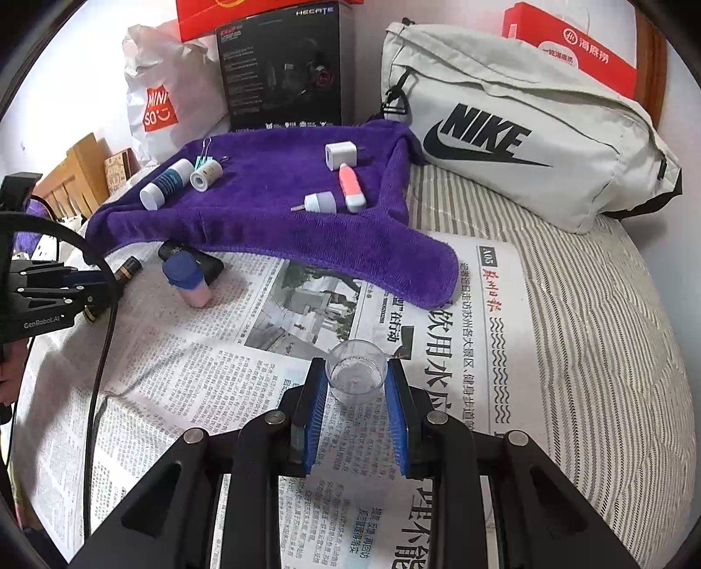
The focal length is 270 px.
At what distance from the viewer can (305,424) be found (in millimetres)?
70

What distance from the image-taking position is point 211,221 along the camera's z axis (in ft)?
0.584

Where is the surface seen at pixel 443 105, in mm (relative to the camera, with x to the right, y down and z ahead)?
(92, -205, 223)

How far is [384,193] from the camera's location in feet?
0.618

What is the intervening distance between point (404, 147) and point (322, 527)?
0.314m

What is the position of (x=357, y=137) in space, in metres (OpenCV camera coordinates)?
(0.001, -0.198, 0.291)

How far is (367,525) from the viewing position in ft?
0.276

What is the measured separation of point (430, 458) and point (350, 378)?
63 millimetres

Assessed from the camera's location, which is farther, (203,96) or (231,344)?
(203,96)

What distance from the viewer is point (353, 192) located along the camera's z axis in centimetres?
22.0

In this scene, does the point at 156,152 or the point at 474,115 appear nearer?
the point at 474,115

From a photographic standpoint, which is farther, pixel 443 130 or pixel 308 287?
pixel 443 130

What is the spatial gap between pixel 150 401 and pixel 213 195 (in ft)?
0.743

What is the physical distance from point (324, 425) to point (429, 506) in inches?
2.47

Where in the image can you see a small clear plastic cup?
(357, 372)

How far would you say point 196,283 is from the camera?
5.92 inches

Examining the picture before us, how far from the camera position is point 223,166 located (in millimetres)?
308

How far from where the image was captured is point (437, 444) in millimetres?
66
